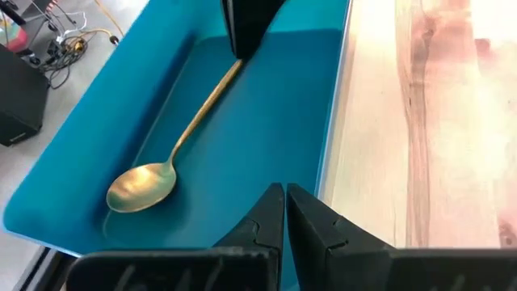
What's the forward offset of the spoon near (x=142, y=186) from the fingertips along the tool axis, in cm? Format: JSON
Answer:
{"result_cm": 8.6}
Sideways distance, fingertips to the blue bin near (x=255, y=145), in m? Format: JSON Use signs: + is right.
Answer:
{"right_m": -0.015}
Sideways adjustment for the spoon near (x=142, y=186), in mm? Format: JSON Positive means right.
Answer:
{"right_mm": -103}
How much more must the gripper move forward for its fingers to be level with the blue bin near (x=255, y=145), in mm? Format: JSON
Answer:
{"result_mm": 104}
